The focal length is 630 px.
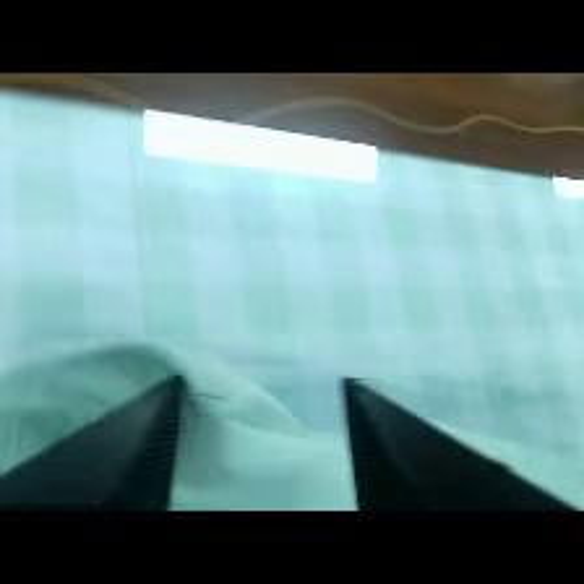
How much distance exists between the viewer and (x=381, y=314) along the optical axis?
0.526m

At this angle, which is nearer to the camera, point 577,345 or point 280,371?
point 280,371

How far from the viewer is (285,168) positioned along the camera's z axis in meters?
0.523

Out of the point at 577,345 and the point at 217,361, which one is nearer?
the point at 217,361

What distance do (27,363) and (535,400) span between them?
1.496ft

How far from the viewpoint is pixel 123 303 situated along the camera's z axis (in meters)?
0.416

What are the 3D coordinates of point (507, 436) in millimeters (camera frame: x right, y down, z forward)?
(210, 120, 558)

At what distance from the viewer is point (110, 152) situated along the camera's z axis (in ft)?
1.461

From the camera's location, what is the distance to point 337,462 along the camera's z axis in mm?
459

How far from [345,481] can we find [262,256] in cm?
17.9

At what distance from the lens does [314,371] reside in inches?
18.66

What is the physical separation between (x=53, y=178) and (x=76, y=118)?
0.053 meters

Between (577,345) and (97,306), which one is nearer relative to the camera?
(97,306)

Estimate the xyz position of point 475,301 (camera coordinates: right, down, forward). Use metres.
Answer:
(0.191, -0.001, 0.588)

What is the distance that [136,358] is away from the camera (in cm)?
40.8

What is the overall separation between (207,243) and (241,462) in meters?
0.159

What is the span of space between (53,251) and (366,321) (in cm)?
25.0

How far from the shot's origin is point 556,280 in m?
0.659

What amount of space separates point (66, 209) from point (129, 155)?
0.219ft

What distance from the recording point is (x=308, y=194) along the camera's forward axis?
0.527 m

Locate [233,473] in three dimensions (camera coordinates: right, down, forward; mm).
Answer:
(-26, 114, 415)
